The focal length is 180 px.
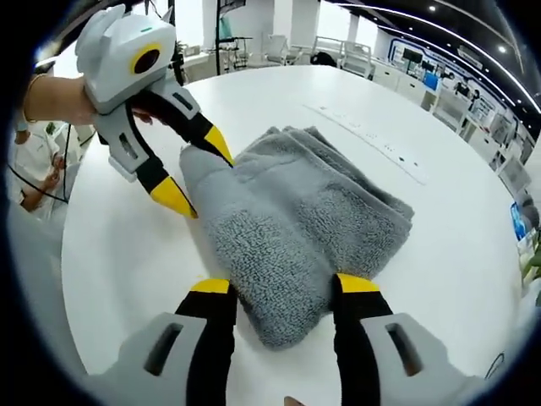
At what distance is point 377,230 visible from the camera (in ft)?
0.402

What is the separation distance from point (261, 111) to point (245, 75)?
0.365m

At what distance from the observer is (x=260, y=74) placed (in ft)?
1.831

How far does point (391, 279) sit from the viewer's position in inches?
5.38

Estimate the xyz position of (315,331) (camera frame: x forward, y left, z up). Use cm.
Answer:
(11.2, -2.8, -10.6)

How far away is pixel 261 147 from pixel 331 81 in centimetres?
55.3

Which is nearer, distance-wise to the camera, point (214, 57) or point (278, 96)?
point (278, 96)

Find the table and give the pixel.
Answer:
(456, 254)

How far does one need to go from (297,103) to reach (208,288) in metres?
0.389

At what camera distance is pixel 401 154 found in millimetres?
267

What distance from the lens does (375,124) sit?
33.0 centimetres

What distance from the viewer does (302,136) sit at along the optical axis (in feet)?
0.613

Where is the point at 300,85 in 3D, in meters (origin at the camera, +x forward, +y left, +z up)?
(0.469, -0.063, 0.346)

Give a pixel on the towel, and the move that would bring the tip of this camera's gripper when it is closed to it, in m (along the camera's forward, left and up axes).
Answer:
(296, 224), offset (0.001, 0.000, 0.036)

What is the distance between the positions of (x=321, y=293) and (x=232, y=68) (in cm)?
251.4

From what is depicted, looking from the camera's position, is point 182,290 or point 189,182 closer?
point 182,290

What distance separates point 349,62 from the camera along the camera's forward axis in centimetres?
199.4

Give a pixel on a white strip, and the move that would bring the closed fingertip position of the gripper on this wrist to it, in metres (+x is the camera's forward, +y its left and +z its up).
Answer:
(372,144), offset (0.147, -0.150, 0.150)

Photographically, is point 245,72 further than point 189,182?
Yes

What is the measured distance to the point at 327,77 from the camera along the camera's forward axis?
581mm
